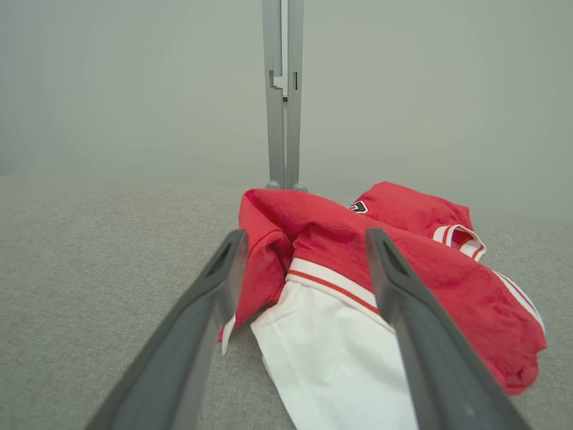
<question>How far back from the lens is the spot at pixel x=294, y=212?</question>
<answer>~236 mm</answer>
<question>Estimate the real-world distance between the spot at pixel x=294, y=212 and the spot at pixel x=37, y=182.</question>
<answer>~470 mm</answer>
<question>What's farther from the viewpoint: the spot at pixel x=333, y=254 or the spot at pixel x=37, y=182?</question>
<answer>the spot at pixel x=37, y=182</answer>
<question>What distance separates the jersey @ x=451, y=280 from the spot at pixel x=555, y=30?</question>
<answer>~596 mm</answer>
<question>Please report the distance between the lens and the jersey @ x=451, y=280.</question>
<answer>~208 mm</answer>
<question>What's the camera depth reading for the spot at pixel x=555, y=30?</question>
<answer>~488 mm</answer>
<question>The spot at pixel x=528, y=279 or the spot at pixel x=383, y=171: which one is farther away from the camera?</question>
<answer>the spot at pixel x=383, y=171</answer>
